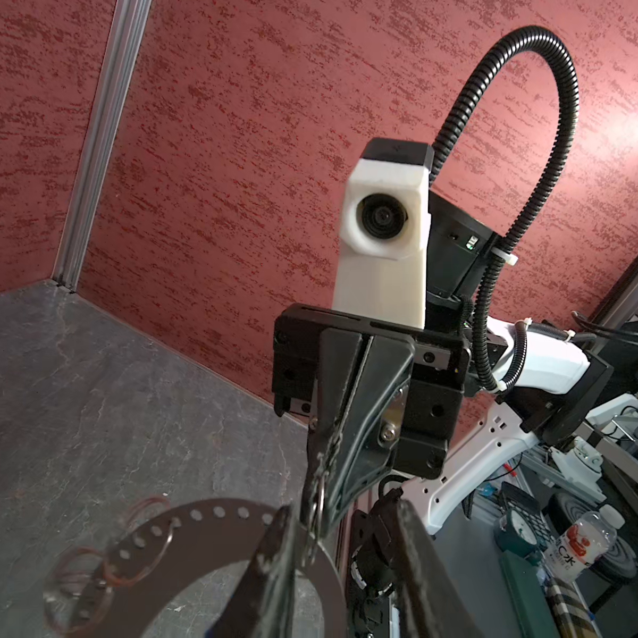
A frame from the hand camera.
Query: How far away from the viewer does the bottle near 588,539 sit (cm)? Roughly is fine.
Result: 73 cm
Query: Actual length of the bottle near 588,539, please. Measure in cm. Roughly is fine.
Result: 18 cm
